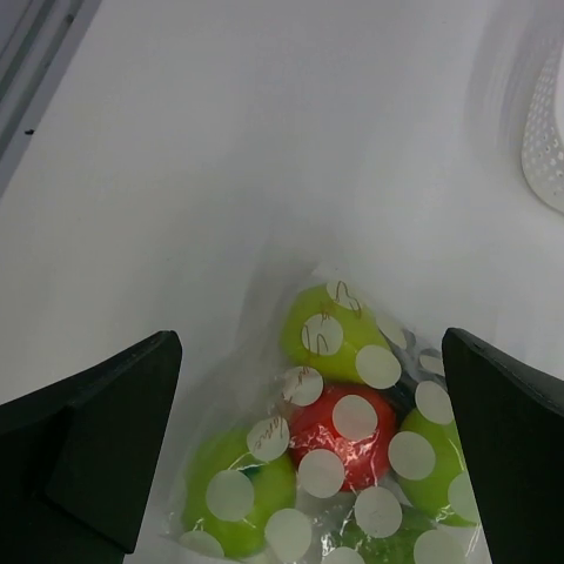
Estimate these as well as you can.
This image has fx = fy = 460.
Which way, and how far, should the hand shift sideways to be centered on the green fruit at (x=239, y=535) in millimeters? Answer in JSON. Positive means left.
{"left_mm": 41}
Work out how far left or right the green apple at (x=330, y=335) is from the claw. (Unit: millimeters) Answer in JSON. Use signs: + is left.
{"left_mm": -14}
Along the direction of approach, how far does the green apple at (x=330, y=335) lie ahead of the tips in millimeters? Answer in JSON.
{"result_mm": 87}
